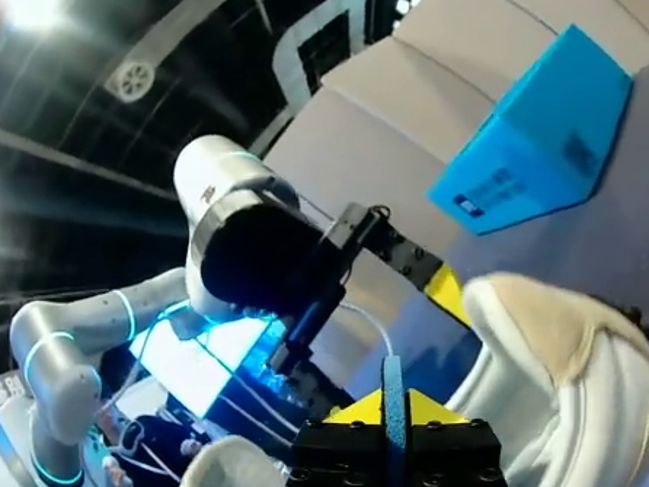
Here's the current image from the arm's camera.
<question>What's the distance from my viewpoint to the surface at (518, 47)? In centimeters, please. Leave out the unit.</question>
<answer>153.7</answer>
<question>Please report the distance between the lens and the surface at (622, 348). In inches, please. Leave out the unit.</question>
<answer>2.0</answer>
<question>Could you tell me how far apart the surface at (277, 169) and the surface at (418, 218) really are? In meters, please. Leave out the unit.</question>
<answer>0.966</answer>
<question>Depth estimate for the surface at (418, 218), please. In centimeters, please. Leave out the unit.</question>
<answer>176.2</answer>
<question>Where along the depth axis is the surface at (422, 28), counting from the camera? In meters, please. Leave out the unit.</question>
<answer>1.821</answer>
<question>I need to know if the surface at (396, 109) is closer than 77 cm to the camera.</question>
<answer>no</answer>
